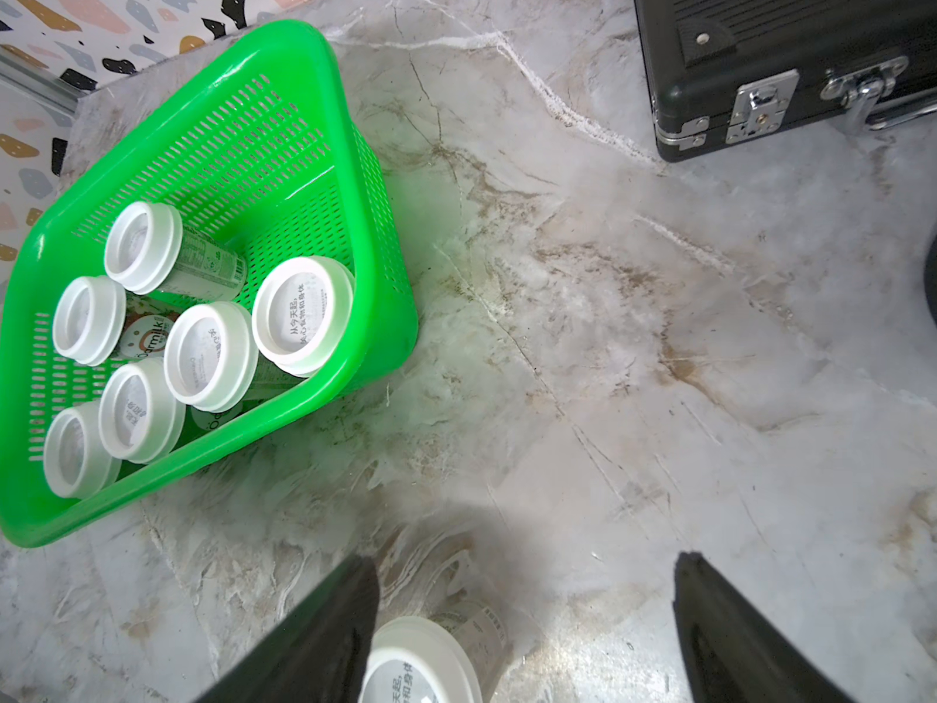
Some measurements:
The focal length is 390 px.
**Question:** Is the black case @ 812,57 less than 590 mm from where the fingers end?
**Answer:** yep

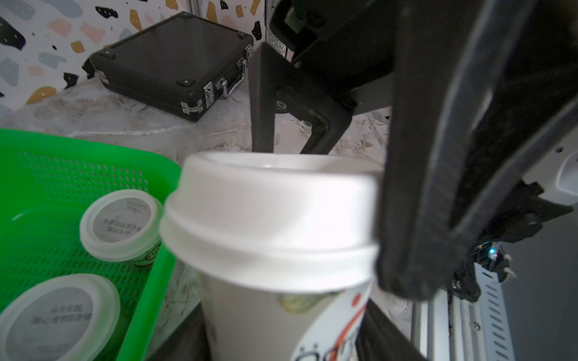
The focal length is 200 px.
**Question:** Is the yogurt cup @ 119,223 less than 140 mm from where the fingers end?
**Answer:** nope

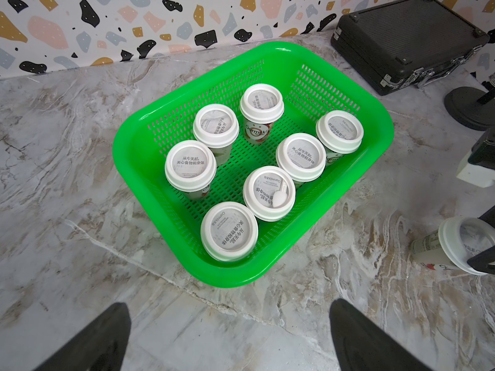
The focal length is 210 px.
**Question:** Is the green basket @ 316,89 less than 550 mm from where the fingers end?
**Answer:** yep

